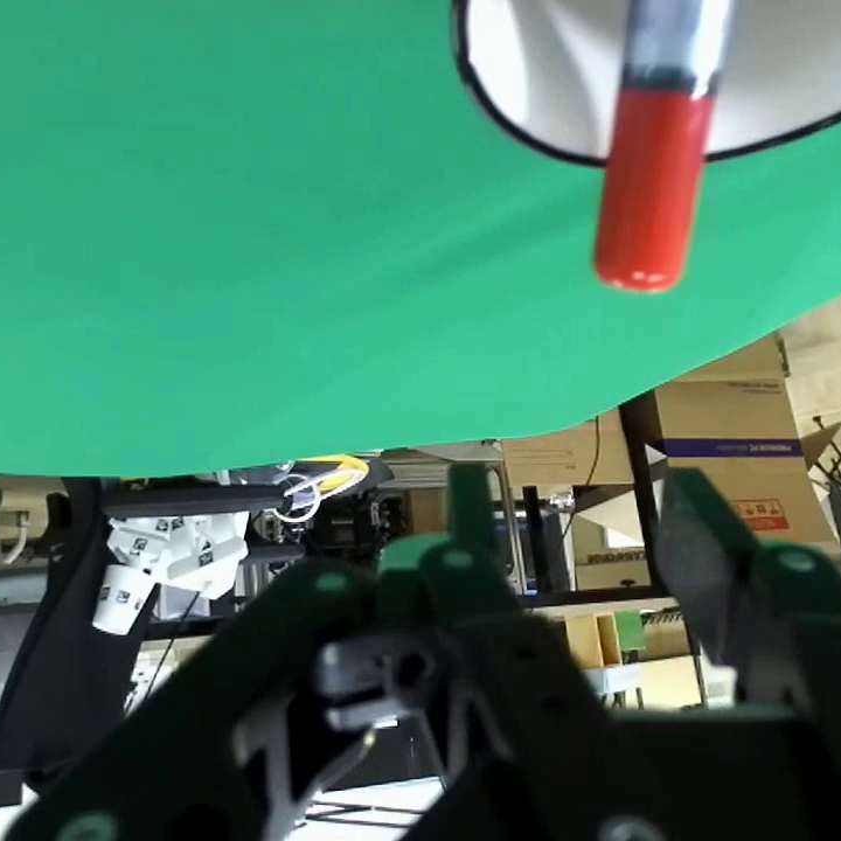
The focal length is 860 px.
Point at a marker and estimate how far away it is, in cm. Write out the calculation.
Location: (653, 193)
Edge pixels: (612, 134), (706, 149)
Size in pixels = sqrt((706 - 612)**2 + (149 - 134)**2) = 95 px
Physical size ~ 1.6 cm
Depth = focal length * physical size / size in pixels = 860 * 1.6 / 95 = 14.5 cm
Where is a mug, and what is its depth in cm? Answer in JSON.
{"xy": [822, 70], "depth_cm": 15.4}
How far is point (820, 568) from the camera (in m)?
0.13
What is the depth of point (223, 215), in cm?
31.9
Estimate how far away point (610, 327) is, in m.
0.47
